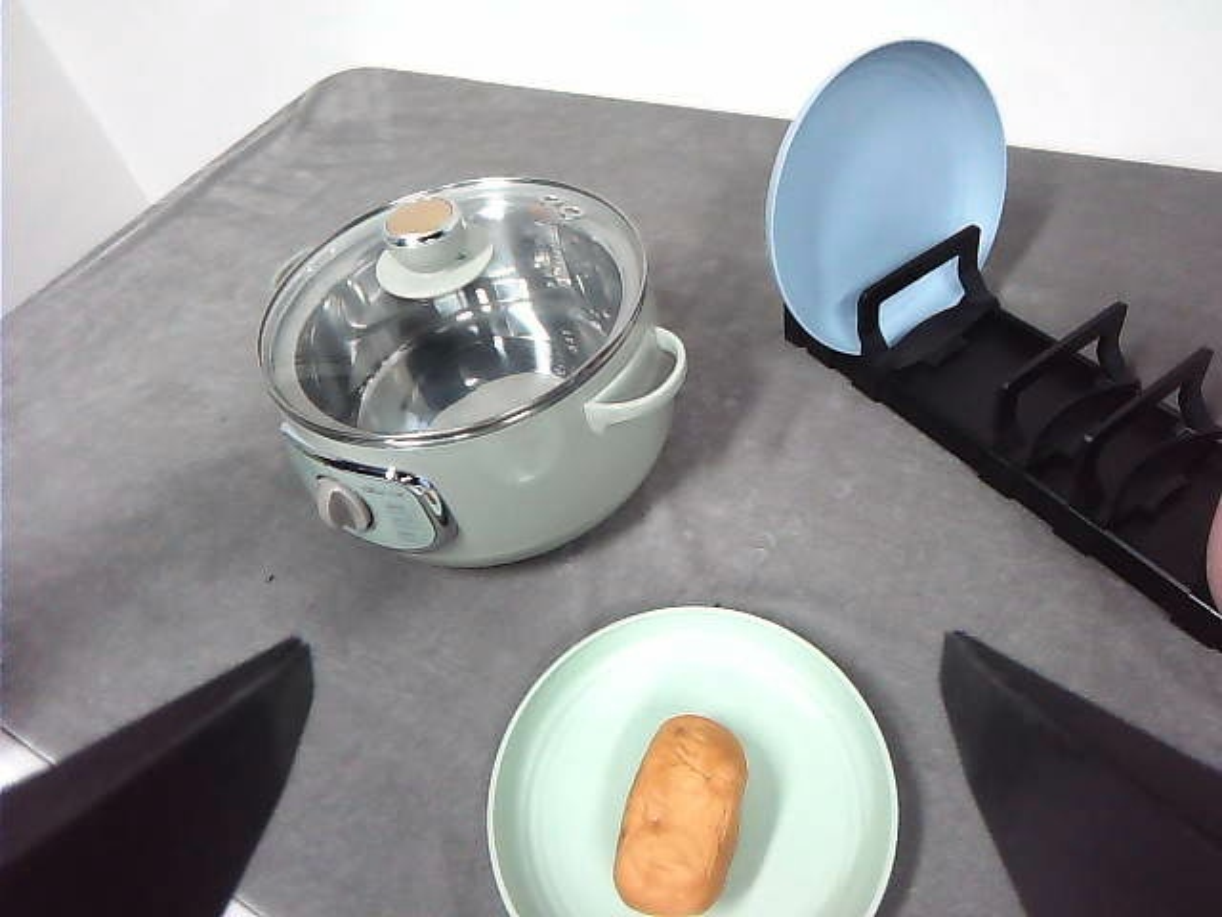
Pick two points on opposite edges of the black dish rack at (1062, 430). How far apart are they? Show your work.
True size ≈ 13.0 cm
Edges: (997, 488), (1125, 312)
Apparent size = √((1125 − 997)² + (488 − 312)²) = 218 px
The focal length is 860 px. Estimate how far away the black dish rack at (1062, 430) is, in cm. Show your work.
Distance from the camera = focal length × true size / apparent size = 860 × 13.0 / 218 = 51.3 cm
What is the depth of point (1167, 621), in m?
0.470
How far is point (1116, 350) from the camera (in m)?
0.544
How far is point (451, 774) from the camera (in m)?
0.475
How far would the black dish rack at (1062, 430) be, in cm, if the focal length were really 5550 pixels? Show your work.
Distance from the camera = focal length × true size / apparent size = 5550 × 13.0 / 218 = 331.0 cm
